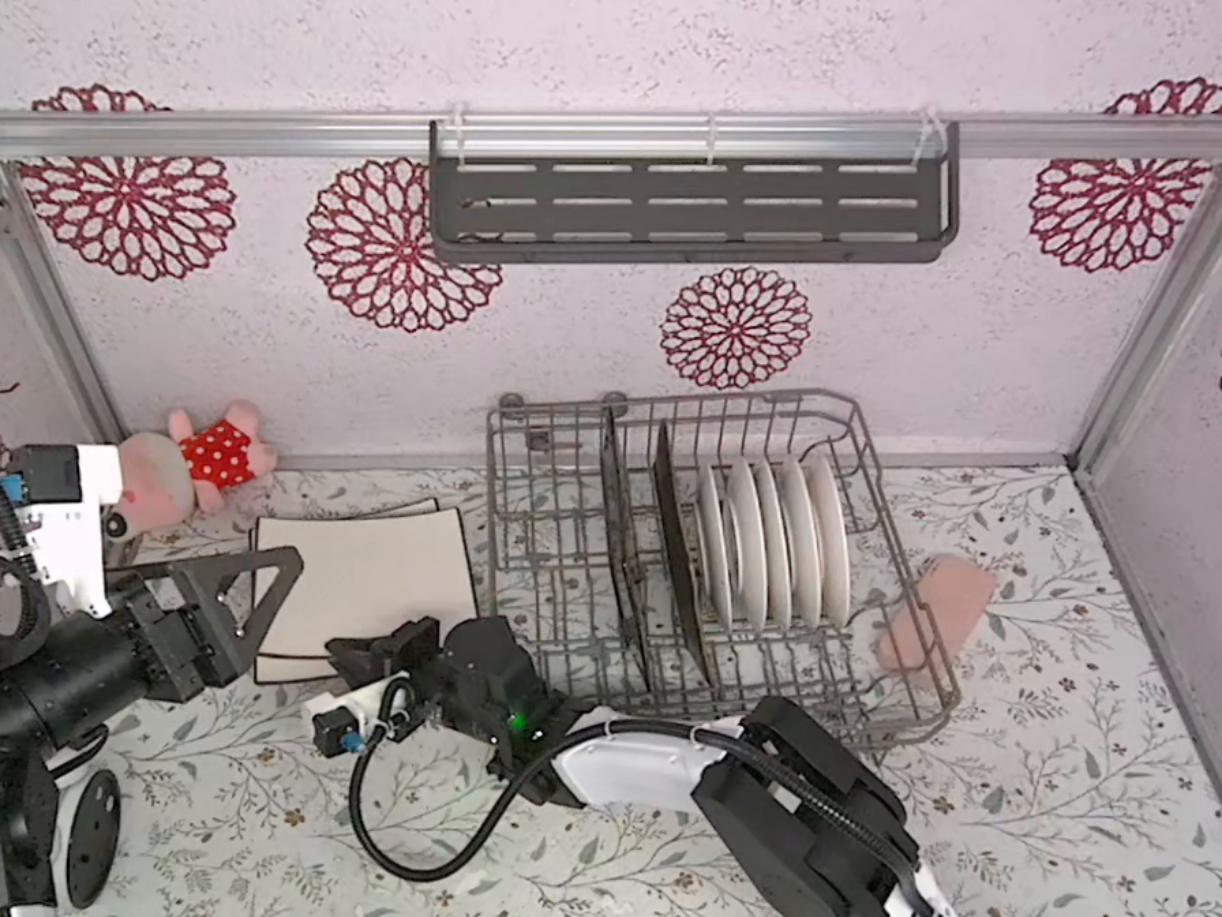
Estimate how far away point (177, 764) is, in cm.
98.0
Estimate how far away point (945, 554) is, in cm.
115.6
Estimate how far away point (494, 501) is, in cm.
117.5
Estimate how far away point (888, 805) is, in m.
0.646
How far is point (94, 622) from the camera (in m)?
0.524
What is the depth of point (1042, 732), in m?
1.007
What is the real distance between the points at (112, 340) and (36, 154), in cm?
21.3
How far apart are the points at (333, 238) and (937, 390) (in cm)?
71.7
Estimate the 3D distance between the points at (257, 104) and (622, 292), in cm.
41.0
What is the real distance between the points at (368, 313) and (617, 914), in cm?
67.9
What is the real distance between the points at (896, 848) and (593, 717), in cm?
24.7
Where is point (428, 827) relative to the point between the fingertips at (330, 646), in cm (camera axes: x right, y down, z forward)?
9.1, 16.8, -0.2
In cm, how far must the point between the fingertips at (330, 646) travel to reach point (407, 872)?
23.0
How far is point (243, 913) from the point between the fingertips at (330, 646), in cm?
24.4
